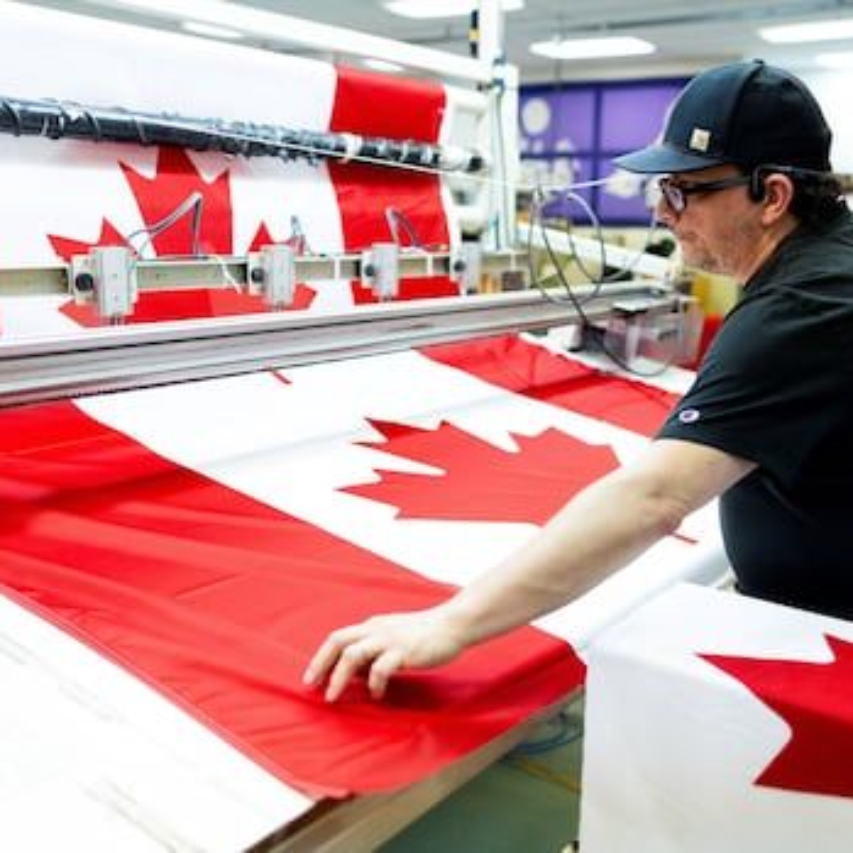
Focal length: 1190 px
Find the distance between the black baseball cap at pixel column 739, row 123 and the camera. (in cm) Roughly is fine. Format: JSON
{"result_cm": 152}
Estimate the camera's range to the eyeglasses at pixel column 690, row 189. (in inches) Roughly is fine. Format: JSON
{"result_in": 62}
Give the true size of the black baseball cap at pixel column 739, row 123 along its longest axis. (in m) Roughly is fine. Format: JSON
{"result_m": 0.27}
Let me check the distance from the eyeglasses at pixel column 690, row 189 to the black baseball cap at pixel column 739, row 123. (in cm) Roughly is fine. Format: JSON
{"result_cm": 11}
